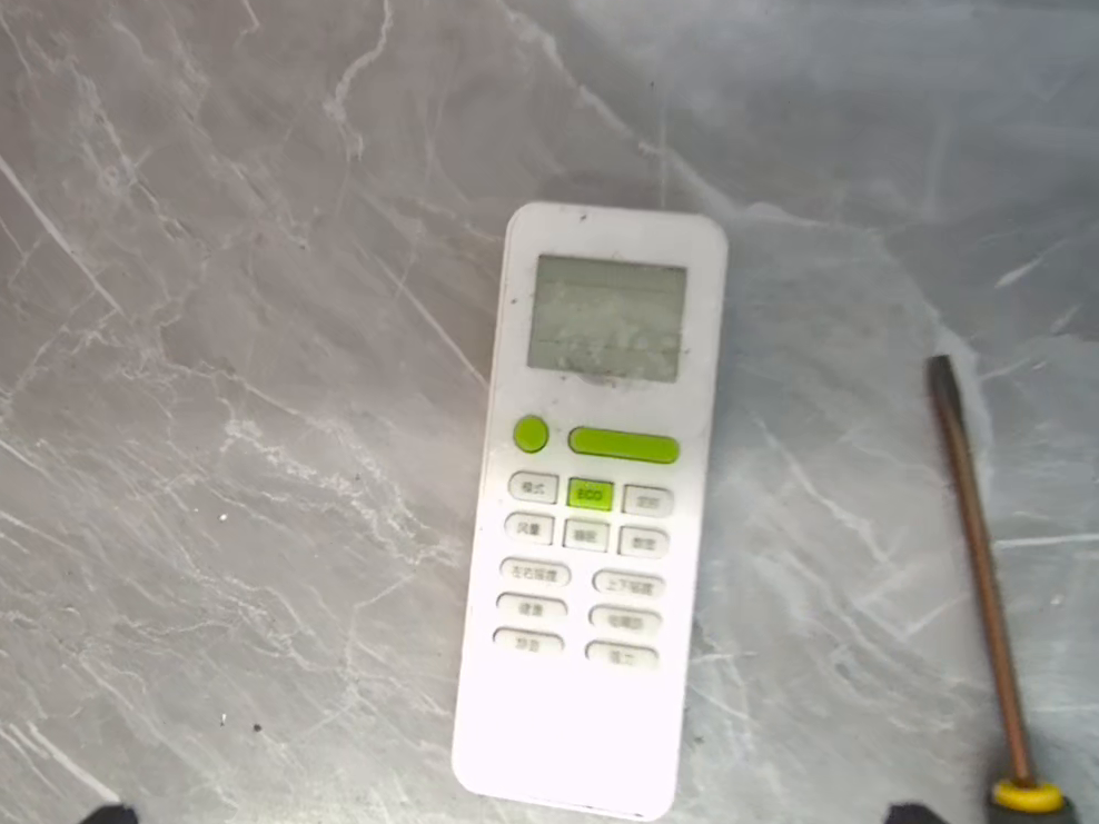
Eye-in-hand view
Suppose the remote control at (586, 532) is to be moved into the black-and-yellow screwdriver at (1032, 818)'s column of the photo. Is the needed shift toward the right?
yes
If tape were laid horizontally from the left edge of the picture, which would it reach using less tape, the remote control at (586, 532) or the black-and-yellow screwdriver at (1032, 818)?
the remote control
